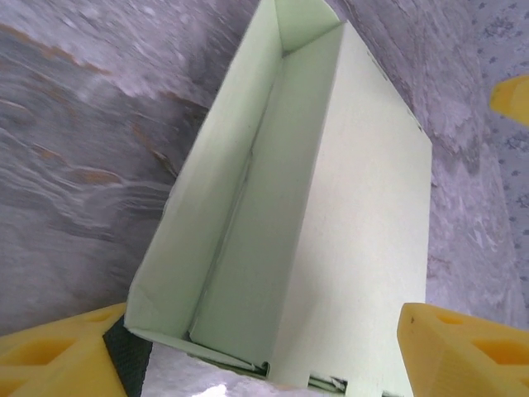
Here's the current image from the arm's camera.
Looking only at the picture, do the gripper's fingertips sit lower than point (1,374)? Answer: No.
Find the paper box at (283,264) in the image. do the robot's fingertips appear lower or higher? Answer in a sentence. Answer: In the image, the robot's fingertips appear lower than the paper box at (283,264).
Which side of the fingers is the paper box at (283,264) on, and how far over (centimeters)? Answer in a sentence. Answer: The lateral offset of the paper box from the gripper fingertips is 0.3 centimeters to the right.
